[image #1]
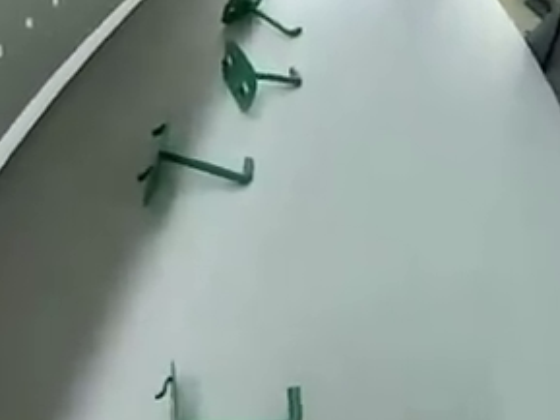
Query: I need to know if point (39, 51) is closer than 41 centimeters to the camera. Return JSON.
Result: {"result": true}
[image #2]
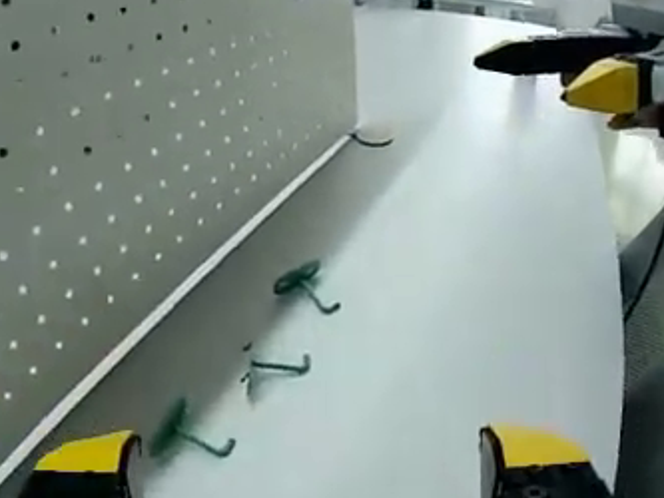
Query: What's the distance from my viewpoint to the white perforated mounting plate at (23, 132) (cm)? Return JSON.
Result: {"result_cm": 17.5}
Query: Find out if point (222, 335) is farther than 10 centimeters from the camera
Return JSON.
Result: {"result": true}
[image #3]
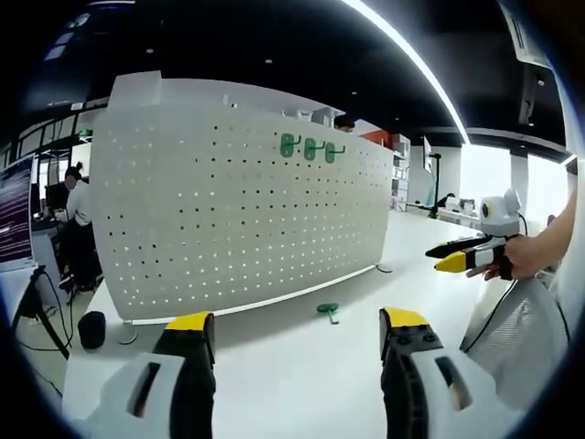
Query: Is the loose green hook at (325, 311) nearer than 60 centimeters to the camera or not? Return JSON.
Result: {"result": true}
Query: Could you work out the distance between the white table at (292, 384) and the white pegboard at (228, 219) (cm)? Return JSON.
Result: {"result_cm": 27.0}
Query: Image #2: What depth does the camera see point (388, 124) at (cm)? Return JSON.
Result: {"result_cm": 60.3}
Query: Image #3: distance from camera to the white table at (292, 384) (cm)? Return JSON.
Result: {"result_cm": 19.4}
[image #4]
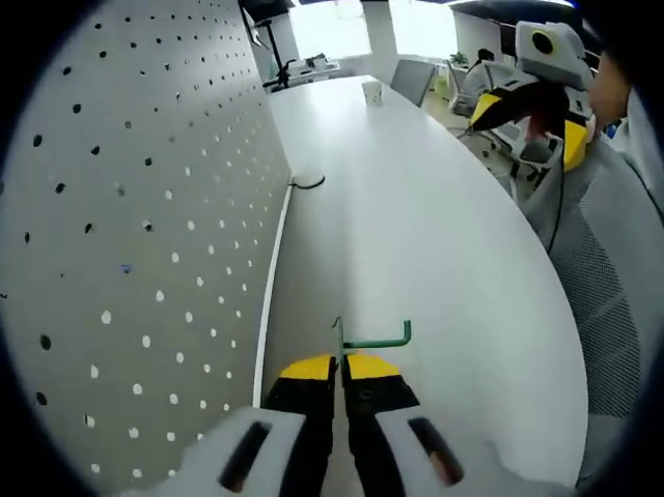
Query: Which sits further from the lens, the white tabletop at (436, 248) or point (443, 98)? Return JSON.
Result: {"result": "point (443, 98)"}
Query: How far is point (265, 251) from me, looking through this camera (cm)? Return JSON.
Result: {"result_cm": 23.2}
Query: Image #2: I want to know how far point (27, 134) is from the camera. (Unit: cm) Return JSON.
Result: {"result_cm": 17.8}
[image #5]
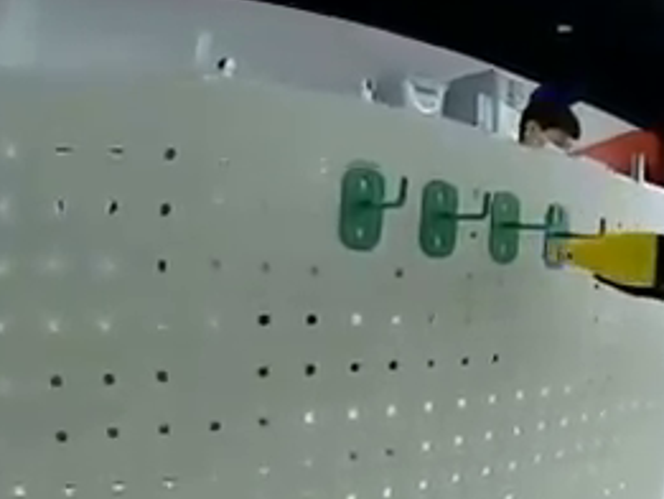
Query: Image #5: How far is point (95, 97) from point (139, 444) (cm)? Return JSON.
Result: {"result_cm": 16.3}
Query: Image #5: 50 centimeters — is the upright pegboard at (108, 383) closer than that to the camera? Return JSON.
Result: {"result": true}
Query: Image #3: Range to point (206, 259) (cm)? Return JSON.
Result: {"result_cm": 29.6}
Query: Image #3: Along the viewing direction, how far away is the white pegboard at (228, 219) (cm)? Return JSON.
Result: {"result_cm": 30.5}
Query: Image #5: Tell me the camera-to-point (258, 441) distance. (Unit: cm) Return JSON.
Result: {"result_cm": 26.1}
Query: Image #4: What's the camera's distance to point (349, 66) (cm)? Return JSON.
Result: {"result_cm": 374.2}
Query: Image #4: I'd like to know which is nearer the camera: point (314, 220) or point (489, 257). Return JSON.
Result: {"result": "point (489, 257)"}
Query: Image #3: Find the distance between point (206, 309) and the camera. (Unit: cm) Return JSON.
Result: {"result_cm": 31.2}
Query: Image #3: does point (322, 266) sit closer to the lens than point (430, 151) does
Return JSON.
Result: {"result": true}
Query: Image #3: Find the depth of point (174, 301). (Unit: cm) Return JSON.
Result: {"result_cm": 27.5}
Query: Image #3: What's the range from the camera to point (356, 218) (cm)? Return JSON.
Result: {"result_cm": 47.2}
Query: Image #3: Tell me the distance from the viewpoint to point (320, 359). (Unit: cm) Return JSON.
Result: {"result_cm": 24.1}
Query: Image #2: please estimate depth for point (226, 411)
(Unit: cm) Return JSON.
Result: {"result_cm": 25.3}
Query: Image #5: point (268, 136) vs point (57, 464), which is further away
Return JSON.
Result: {"result": "point (268, 136)"}
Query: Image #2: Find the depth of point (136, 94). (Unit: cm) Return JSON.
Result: {"result_cm": 24.0}
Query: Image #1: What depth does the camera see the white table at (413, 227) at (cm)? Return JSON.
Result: {"result_cm": 17.9}
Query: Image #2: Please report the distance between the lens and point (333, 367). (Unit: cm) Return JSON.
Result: {"result_cm": 28.0}
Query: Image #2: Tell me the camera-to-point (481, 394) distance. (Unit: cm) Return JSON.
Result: {"result_cm": 25.5}
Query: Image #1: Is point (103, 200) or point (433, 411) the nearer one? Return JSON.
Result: {"result": "point (433, 411)"}
